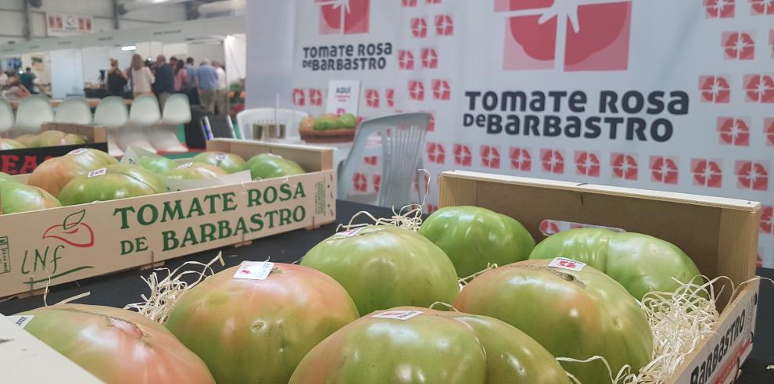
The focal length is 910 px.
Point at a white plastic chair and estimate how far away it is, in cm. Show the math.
Position in the image: (392, 156)
Endpoints: (345, 198), (417, 113)
Apparent size = sqrt((417 - 345)**2 + (198 - 113)**2) = 111 px
Physical size ~ 57.4 cm
Depth = focal length * physical size / apparent size = 910 * 57.4 / 111 = 470.6 cm
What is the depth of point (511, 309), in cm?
140.2
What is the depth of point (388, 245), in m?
1.54
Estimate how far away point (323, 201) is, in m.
2.63
